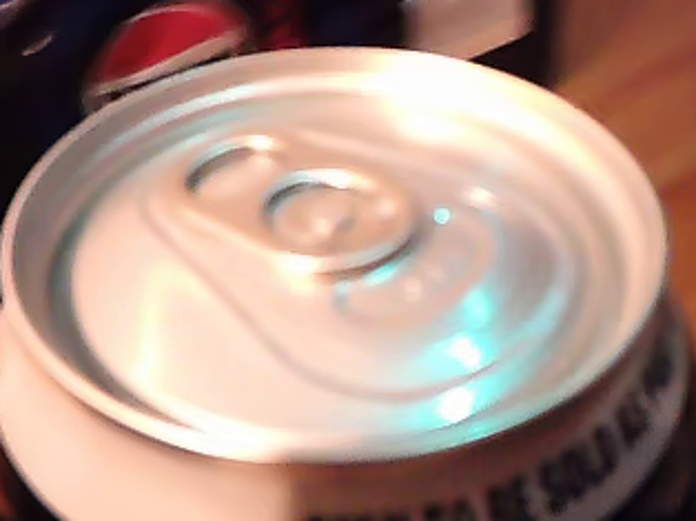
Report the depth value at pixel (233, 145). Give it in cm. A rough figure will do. 10 centimetres.
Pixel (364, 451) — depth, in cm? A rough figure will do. 7 centimetres.
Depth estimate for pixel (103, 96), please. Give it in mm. 313 millimetres.
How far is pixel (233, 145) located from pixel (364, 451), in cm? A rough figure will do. 4 centimetres.
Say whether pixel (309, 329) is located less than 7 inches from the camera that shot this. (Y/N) Y.
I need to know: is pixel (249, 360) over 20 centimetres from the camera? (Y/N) N.
